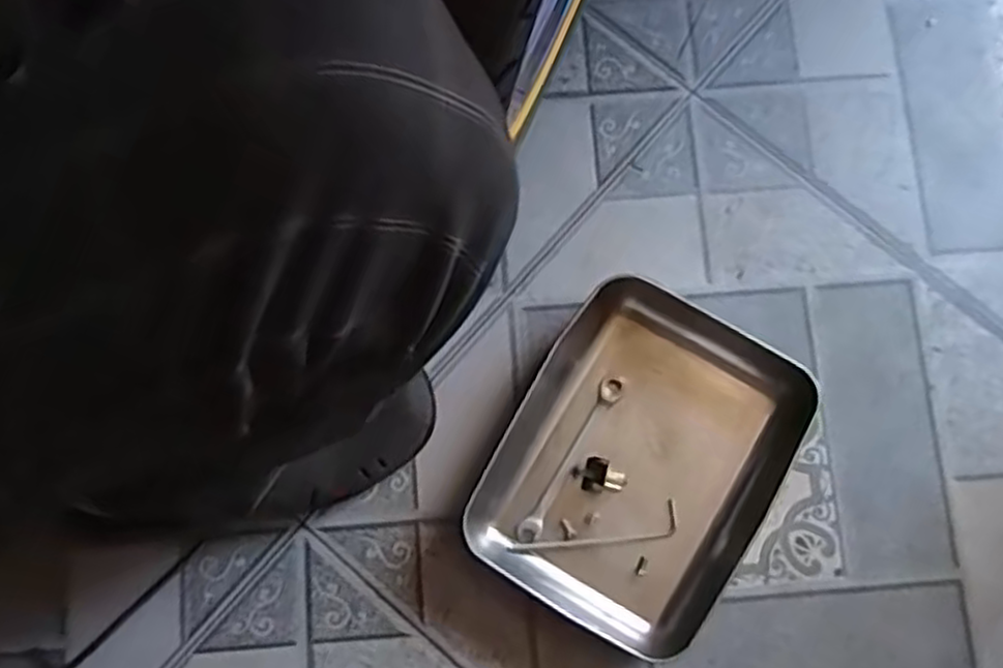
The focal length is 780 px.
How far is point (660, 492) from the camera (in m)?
0.595
